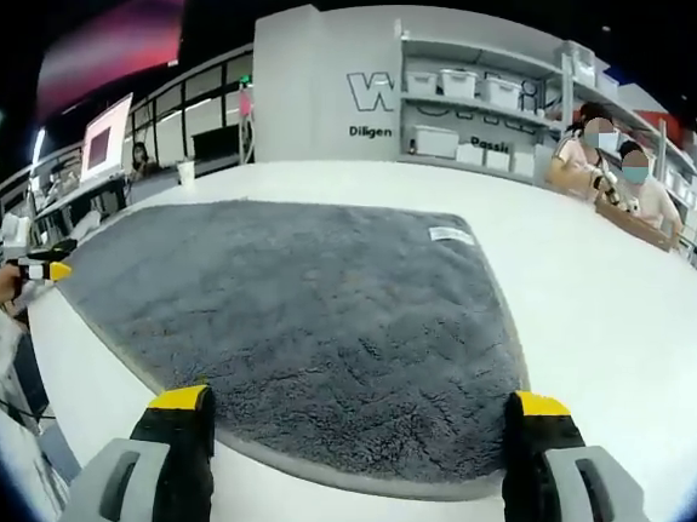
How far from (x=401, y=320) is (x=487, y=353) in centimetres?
5.8

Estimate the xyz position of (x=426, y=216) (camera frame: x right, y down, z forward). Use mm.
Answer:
(107, -63, 341)

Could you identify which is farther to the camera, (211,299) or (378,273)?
(378,273)

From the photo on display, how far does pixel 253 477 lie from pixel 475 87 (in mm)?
2590

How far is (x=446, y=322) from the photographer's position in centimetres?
15.3

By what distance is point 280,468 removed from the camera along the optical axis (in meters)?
0.076

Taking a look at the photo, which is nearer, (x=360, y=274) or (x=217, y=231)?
(x=360, y=274)

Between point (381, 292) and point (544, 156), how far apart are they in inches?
65.12

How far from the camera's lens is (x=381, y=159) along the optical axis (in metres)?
2.637

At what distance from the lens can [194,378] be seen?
0.367 feet

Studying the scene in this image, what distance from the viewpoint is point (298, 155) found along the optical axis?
9.110 feet

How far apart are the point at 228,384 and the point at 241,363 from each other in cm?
1.5

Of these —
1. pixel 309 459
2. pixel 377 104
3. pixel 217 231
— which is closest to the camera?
pixel 309 459

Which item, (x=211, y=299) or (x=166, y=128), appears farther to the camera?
(x=166, y=128)

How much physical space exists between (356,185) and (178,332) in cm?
47.3

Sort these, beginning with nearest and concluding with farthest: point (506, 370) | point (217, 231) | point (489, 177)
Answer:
point (506, 370)
point (217, 231)
point (489, 177)

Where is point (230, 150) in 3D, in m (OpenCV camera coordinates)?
(-1.588, -1.519, 2.995)

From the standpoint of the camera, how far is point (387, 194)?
47.6 centimetres

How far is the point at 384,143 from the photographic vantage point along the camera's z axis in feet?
8.358

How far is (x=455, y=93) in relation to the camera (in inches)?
63.92

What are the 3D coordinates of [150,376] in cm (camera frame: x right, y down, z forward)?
(-11.9, 6.6, 10.7)

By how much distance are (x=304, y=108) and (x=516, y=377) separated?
3.065 m

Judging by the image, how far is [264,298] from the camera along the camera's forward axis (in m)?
0.179
